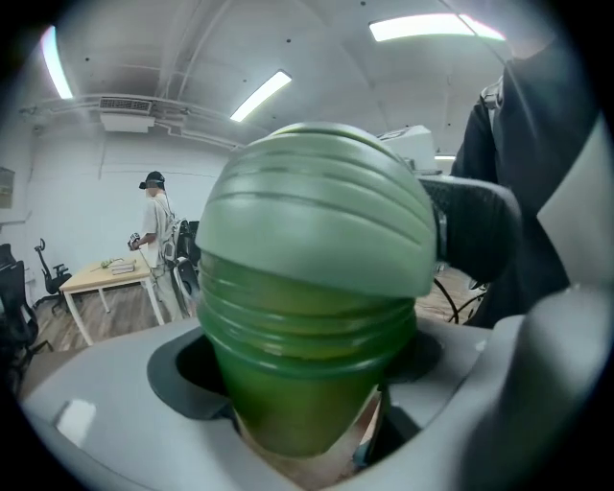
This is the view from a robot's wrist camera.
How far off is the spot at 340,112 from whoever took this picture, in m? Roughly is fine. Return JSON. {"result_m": 2.6}
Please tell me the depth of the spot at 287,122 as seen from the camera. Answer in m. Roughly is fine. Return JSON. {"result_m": 3.0}
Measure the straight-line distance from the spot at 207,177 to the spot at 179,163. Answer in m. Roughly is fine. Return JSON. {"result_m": 0.7}
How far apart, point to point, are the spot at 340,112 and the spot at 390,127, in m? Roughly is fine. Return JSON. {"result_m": 1.4}
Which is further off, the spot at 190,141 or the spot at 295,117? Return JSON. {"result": "spot at 295,117"}
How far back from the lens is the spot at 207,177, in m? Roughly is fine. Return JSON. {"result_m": 2.7}
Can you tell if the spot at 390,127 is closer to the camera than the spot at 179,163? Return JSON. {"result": false}
